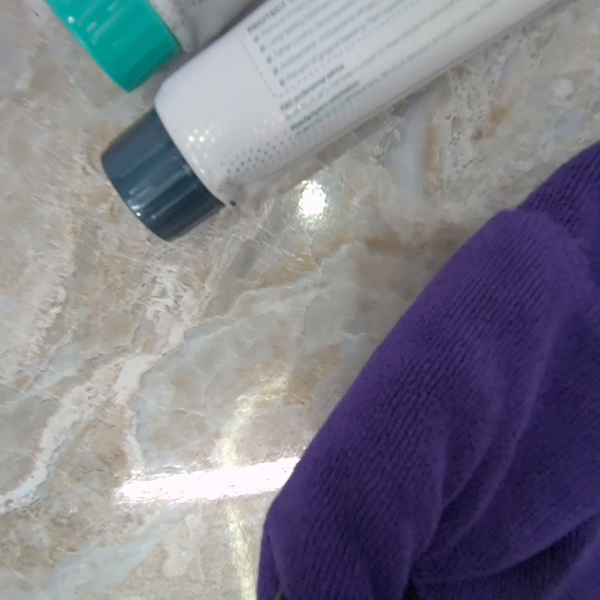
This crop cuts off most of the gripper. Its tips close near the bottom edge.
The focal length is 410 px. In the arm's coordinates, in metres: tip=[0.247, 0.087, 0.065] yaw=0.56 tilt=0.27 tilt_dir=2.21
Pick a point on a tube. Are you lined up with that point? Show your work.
Tube: at (348, 40)
Where the gripper would land: (362, 582)
Gap right in the image ≈ -0.004 m
Gap up in the image ≈ 0.118 m
Image right, in the arm's axes = (cos(yaw), sin(yaw)) = (cos(0.56), sin(0.56)) = (0.847, 0.531)
Image up, in the arm's axes = (-sin(yaw), cos(yaw)) = (-0.531, 0.847)
Move = gap right × image right + gap up × image up = -0.004 × (0.847, 0.531) + 0.118 × (-0.531, 0.847) = (-0.066, 0.098) m
New position = tip + move = (0.247, 0.087) + (-0.066, 0.098) = (0.181, 0.185) m
Length of the move = √((-0.066)² + 0.098²) = 0.118 m
Lined up (within 0.02 m)? 0.118 ≥ 0.02, so no
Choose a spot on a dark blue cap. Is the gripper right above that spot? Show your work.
Dark blue cap: at (159, 186)
Where the gripper would land: (362, 582)
Gap right in the image ≈ -0.052 m
Gap up in the image ≈ 0.085 m
Image right, in the arm's axes = (cos(yaw), sin(yaw)) = (cos(0.56), sin(0.56)) = (0.847, 0.531)
Image up, in the arm's axes = (-sin(yaw), cos(yaw)) = (-0.531, 0.847)
Move = gap right × image right + gap up × image up = -0.052 × (0.847, 0.531) + 0.085 × (-0.531, 0.847) = (-0.089, 0.044) m
New position = tip + move = (0.247, 0.087) + (-0.089, 0.044) = (0.158, 0.131) m
Length of the move = √((-0.089)² + 0.044²) = 0.099 m
Lined up (within 0.02 m)? 0.099 ≥ 0.02, so no
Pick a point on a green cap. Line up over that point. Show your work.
Green cap: at (102, 7)
Where the gripper would land: (362, 582)
Gap right in the image ≈ -0.062 m
Gap up in the image ≈ 0.121 m
Image right, in the arm's axes = (cos(yaw), sin(yaw)) = (cos(0.56), sin(0.56)) = (0.847, 0.531)
Image up, in the arm's axes = (-sin(yaw), cos(yaw)) = (-0.531, 0.847)
Move = gap right × image right + gap up × image up = -0.062 × (0.847, 0.531) + 0.121 × (-0.531, 0.847) = (-0.117, 0.070) m
New position = tip + move = (0.247, 0.087) + (-0.117, 0.070) = (0.130, 0.157) m
Length of the move = √((-0.117)² + 0.070²) = 0.136 m
Lined up to begin with (within 0.02 m)? 0.136 ≥ 0.02, so no
